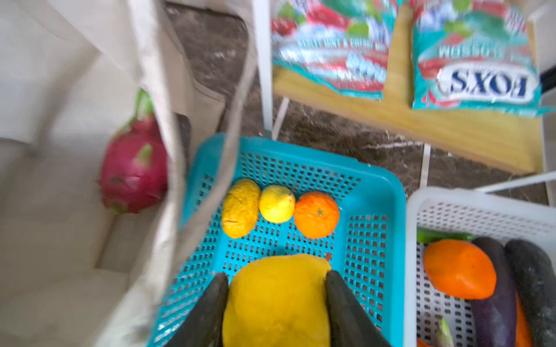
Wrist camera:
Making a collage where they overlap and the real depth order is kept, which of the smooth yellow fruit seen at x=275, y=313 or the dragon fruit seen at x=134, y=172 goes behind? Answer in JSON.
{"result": "the dragon fruit"}
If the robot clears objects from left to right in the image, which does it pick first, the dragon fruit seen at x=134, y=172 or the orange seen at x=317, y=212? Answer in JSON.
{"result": "the dragon fruit"}
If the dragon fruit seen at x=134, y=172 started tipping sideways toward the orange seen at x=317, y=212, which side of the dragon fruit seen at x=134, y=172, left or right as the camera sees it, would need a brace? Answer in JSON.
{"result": "right"}
